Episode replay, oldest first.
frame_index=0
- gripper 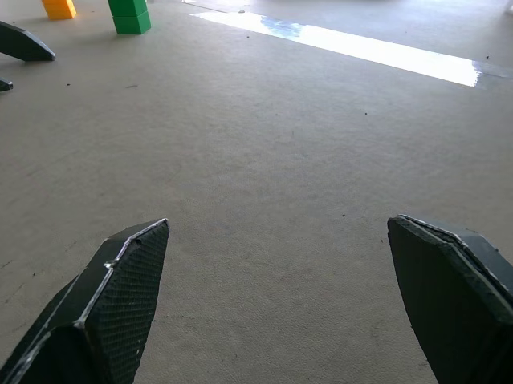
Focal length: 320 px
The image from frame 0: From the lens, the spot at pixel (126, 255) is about 72 millimetres away.
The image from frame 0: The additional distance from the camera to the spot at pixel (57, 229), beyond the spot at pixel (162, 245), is 59 millimetres.
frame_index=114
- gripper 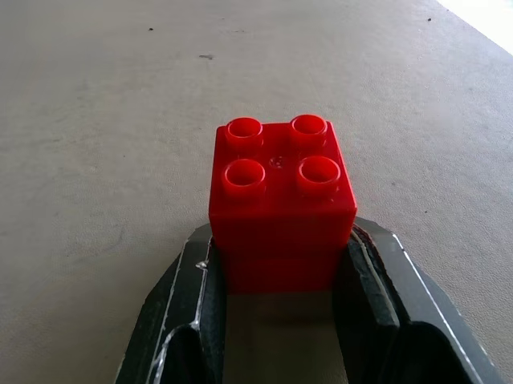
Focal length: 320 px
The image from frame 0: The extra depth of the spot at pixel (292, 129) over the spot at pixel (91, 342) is 157 millimetres.
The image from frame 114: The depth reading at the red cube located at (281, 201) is 68 millimetres.
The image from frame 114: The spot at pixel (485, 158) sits 125 millimetres from the camera.
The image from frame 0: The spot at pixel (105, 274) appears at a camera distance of 65 millimetres.
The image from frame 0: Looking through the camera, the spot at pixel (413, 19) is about 394 millimetres away.
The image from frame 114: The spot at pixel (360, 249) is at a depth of 72 millimetres.
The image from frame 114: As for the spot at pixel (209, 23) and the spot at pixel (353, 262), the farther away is the spot at pixel (209, 23).
